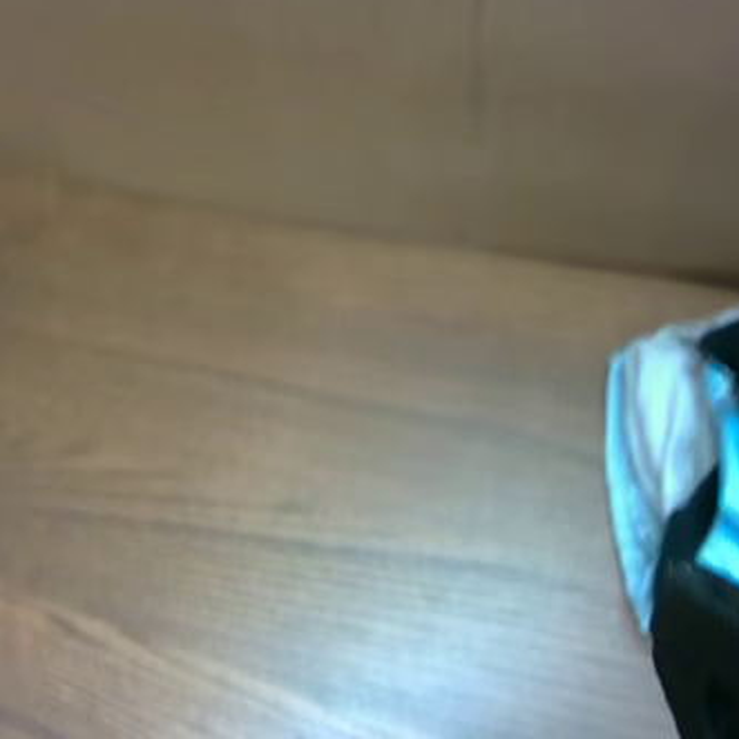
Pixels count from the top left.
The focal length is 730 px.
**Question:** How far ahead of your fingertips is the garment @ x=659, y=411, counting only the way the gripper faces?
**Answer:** ~32.9 centimeters

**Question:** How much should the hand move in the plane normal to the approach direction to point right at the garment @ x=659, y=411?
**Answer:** right 21.9 centimeters, then down 16.6 centimeters

